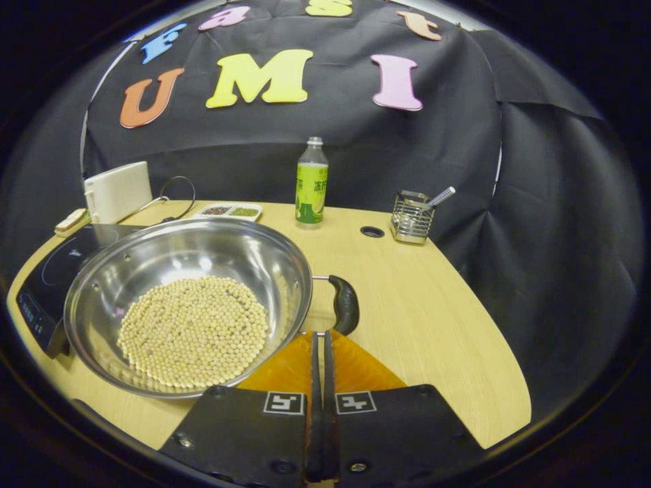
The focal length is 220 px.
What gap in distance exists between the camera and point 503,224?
0.620m

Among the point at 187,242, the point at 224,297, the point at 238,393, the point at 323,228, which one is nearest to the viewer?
the point at 238,393

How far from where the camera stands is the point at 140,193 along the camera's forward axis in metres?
0.474

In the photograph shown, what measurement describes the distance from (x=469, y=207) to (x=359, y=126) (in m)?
0.535

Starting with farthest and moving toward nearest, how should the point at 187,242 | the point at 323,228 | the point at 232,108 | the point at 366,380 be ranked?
the point at 232,108
the point at 323,228
the point at 187,242
the point at 366,380

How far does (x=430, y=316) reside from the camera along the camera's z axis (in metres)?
0.251

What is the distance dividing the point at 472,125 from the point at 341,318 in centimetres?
87.1

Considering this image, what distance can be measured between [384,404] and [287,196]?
2.331 feet

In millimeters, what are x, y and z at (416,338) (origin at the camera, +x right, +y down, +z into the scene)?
(107, 123, 217)

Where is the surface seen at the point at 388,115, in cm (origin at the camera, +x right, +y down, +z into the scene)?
(20.9, -47.5, 57.8)

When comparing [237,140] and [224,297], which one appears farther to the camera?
[237,140]

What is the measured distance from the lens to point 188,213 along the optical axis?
0.497 m

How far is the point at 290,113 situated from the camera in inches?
22.90

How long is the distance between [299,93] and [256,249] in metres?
0.629

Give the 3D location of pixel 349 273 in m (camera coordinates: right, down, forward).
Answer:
(0.038, 0.052, 0.334)

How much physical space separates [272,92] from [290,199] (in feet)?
1.448

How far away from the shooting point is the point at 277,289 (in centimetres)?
24.6

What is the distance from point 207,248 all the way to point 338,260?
21.2cm

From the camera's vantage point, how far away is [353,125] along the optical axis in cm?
60.1

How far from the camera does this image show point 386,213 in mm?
619

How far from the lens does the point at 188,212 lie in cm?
50.2

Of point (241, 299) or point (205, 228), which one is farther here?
point (205, 228)

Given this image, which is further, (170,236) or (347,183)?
(347,183)
